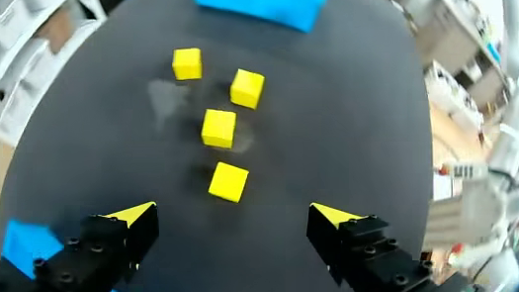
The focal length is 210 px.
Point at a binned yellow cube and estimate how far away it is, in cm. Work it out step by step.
Pixel: (247, 83)
Opposite edges: (241, 105), (251, 72)
Size in pixels = sqrt((251 - 241)^2 + (105 - 72)^2) = 34 px
Physical size ≈ 4.1 cm
Distance = focal length * physical size / size in pixels = 210 * 4.1 / 34 = 25.3 cm
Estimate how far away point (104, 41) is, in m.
0.31
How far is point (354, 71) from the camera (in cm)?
28.7
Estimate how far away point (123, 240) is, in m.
0.07
